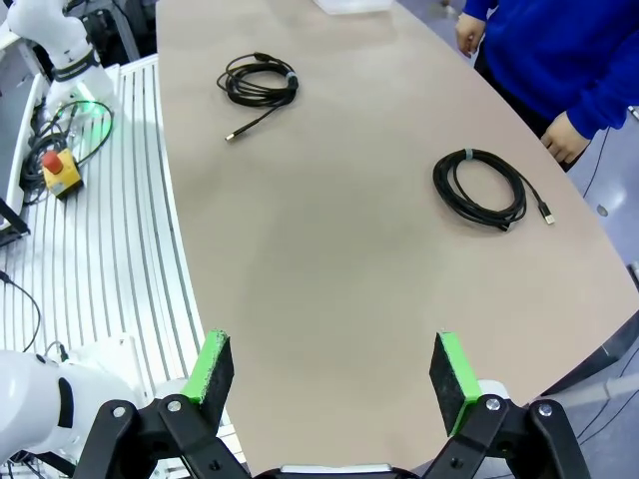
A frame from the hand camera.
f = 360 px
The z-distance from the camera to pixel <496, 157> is 49.7 cm.
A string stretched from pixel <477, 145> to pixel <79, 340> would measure 74.0 cm.
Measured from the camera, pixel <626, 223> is 153.1 cm away.
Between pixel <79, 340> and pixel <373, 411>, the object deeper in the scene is pixel <79, 340>.
